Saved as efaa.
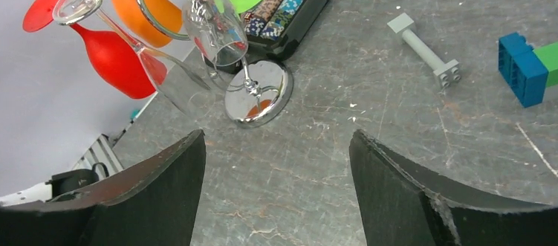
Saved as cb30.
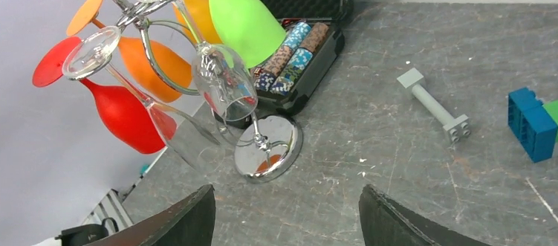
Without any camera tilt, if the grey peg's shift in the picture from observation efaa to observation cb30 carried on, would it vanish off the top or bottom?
bottom
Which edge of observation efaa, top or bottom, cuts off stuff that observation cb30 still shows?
top
